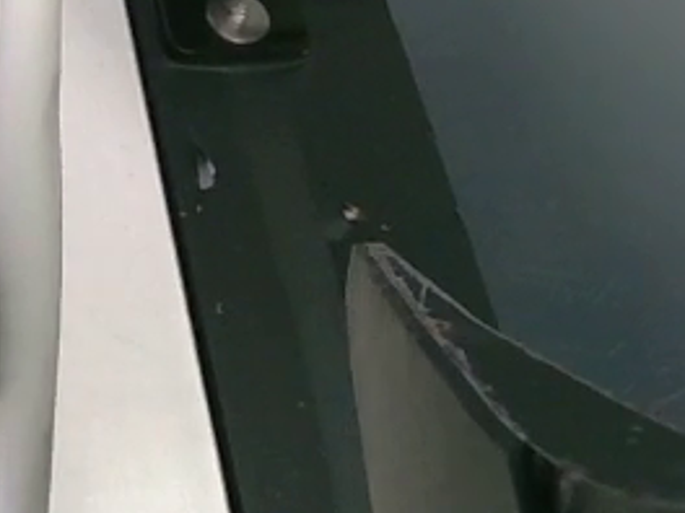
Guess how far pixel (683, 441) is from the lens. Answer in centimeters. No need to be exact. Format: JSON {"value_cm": 8}
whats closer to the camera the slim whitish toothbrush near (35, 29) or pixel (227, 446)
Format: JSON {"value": "slim whitish toothbrush near (35, 29)"}
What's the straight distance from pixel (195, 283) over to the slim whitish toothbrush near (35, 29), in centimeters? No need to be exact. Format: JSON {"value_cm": 31}
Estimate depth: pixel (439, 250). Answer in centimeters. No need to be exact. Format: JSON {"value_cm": 46}
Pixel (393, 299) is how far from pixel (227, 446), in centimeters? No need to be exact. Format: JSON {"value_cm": 28}
